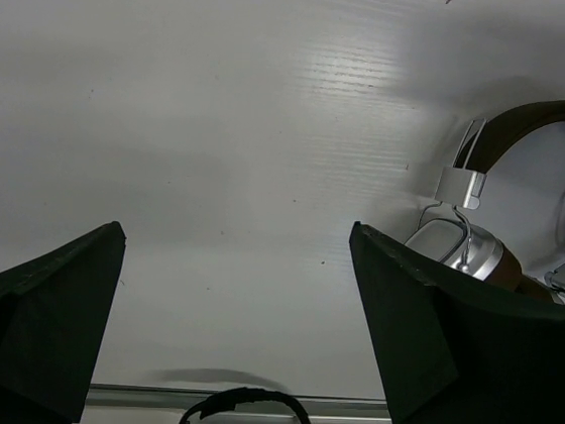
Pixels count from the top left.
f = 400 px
The side of the gripper that the brown headband is on is the right.
The straight-line distance between the gripper tips and the headphones is 0.179 meters.
In the gripper's forward direction, the gap from the tips to the brown headband measures 0.114 meters.
